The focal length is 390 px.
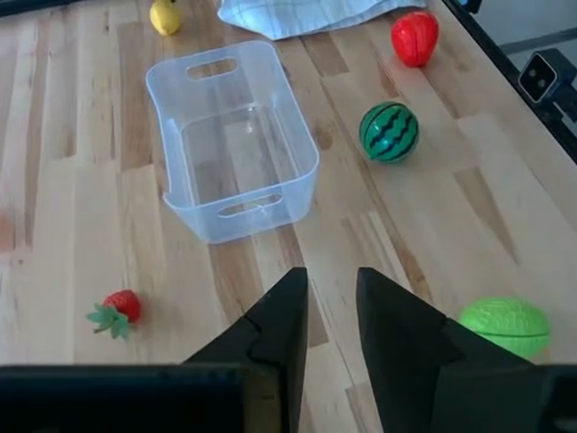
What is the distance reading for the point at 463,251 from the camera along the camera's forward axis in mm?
369

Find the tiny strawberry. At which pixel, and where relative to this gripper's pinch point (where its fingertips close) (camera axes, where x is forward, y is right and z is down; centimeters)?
(117,308), offset (23.0, -16.2, 5.9)

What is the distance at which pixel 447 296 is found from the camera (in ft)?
1.15

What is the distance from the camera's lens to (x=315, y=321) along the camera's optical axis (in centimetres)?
34.8

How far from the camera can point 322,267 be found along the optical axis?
1.226 feet

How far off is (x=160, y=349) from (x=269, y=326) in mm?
313

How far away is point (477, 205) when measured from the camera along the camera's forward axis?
1.293ft

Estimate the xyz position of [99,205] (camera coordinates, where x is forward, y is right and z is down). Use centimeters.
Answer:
(43.3, -20.7, -1.2)

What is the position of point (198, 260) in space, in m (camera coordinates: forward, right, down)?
(0.388, -0.088, 0.043)

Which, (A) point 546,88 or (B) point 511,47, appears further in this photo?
(B) point 511,47

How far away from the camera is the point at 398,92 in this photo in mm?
484

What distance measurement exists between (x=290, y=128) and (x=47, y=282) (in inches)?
11.75

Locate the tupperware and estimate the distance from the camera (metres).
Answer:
[231, 138], 0.465 metres

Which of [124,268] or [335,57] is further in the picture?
[335,57]

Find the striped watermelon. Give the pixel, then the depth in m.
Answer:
(388, 131), 0.392 m

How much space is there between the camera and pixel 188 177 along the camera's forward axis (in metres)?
0.44

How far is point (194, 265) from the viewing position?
38.6 centimetres

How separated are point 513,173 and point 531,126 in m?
0.08

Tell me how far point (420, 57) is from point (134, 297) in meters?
0.43

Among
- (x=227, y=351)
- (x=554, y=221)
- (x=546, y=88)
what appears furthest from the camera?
(x=546, y=88)
